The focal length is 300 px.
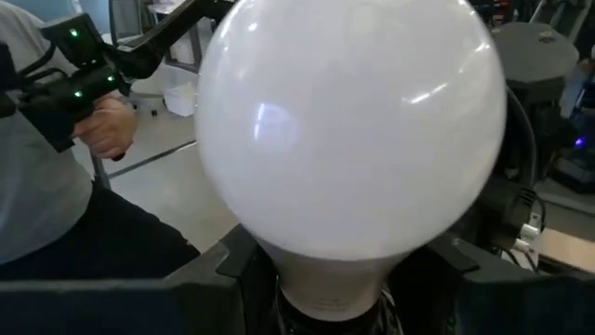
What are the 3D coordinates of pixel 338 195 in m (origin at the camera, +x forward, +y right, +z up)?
(0.053, 0.008, -0.005)

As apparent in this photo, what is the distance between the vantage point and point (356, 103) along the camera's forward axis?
0.168 feet

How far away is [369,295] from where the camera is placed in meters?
0.076

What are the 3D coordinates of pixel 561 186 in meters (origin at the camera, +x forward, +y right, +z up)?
(1.827, 1.637, -0.129)

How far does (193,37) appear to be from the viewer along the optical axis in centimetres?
327.2

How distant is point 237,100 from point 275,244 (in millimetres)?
28

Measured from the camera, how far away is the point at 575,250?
52.8cm

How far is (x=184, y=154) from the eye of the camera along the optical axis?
8.209 feet

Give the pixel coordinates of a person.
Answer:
(56, 186)

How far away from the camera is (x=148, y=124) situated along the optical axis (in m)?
3.128

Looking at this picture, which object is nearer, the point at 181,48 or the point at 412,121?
the point at 412,121

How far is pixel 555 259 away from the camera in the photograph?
1.668 feet

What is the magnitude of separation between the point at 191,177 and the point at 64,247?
1559 mm

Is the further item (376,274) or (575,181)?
(575,181)

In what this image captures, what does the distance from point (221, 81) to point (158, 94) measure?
13.079 feet

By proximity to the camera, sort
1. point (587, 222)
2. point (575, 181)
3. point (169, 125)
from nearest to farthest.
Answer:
point (587, 222)
point (575, 181)
point (169, 125)

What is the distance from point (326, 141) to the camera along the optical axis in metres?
0.052

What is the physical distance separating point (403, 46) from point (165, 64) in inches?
149.13

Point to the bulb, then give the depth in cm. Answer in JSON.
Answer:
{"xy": [349, 130], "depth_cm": 5.1}
